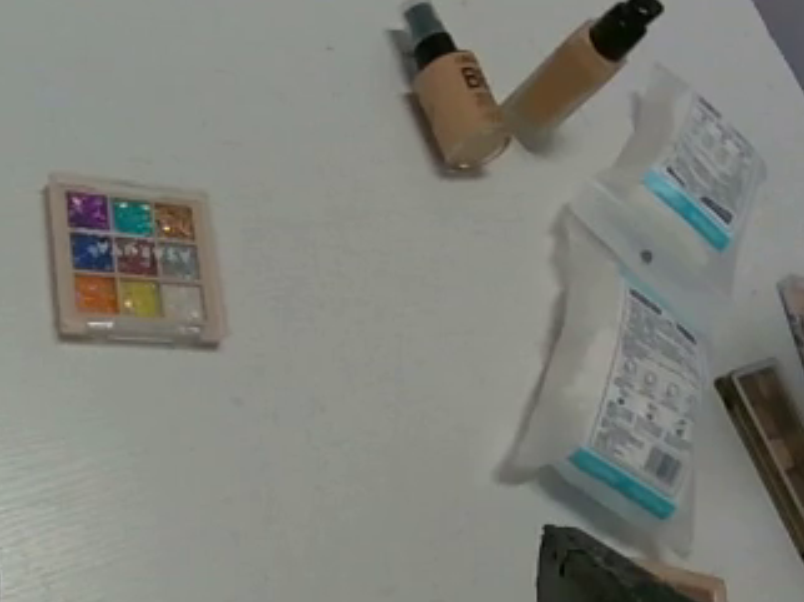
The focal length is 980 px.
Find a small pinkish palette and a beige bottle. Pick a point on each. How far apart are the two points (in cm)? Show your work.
Small pinkish palette: at (133, 246), depth: about 41.3 cm
Beige bottle: at (460, 113), depth: about 50.5 cm
Gap in the image plane: about 17.6 cm
Depth gap = 50.5 - 41.3 = 9.2 cm
Total distance = sqrt(gap in the image plane^2 + depth gap^2) = sqrt(17.6^2 + 9.2^2) = 19.9 cm
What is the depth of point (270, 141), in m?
0.476
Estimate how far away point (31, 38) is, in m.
0.432
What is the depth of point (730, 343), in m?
0.589
